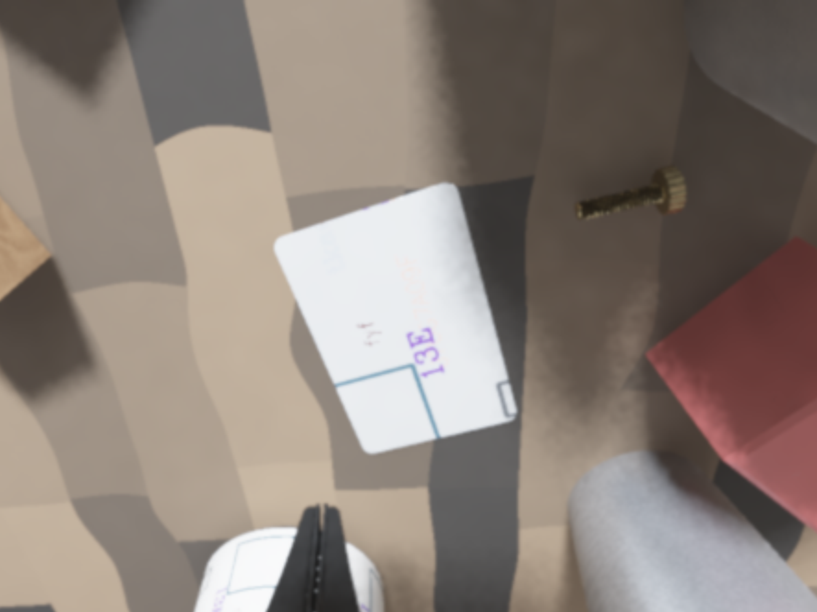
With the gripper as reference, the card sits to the right.
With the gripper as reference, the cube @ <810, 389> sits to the right.
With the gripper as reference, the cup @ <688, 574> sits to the right.
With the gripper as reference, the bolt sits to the right.
